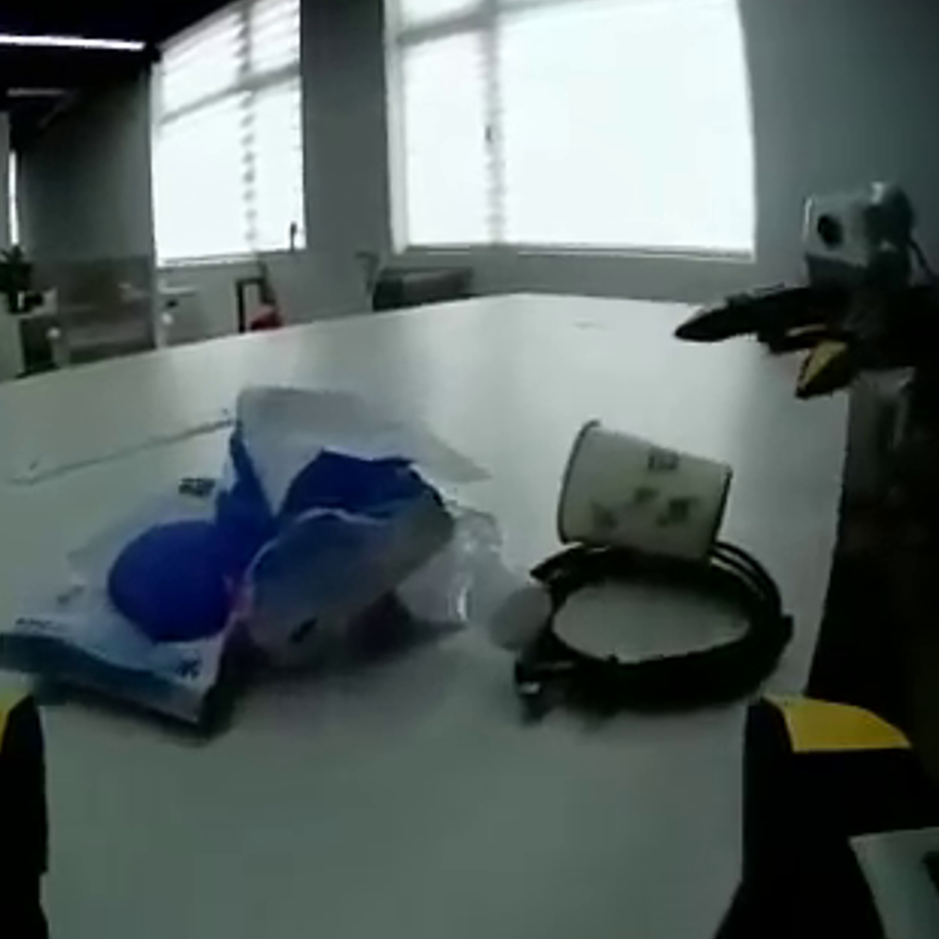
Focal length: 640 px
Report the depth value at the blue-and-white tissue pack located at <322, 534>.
approx. 24.5 cm
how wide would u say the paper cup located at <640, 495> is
approx. 5.3 cm
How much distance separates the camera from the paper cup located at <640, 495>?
approx. 30.8 cm
